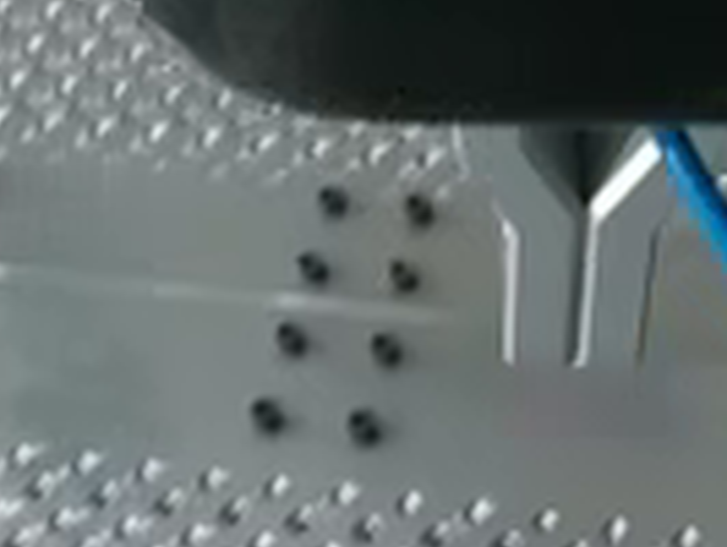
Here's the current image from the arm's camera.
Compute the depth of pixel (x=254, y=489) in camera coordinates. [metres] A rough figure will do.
It's 0.49 metres away.
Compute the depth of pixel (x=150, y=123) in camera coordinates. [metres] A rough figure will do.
It's 0.60 metres away.
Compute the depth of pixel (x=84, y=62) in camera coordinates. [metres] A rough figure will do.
It's 0.62 metres away.
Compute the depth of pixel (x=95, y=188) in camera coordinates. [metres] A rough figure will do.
It's 0.58 metres away.
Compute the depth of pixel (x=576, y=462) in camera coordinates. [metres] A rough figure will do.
It's 0.48 metres away.
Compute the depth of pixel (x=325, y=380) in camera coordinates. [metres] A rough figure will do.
It's 0.51 metres away.
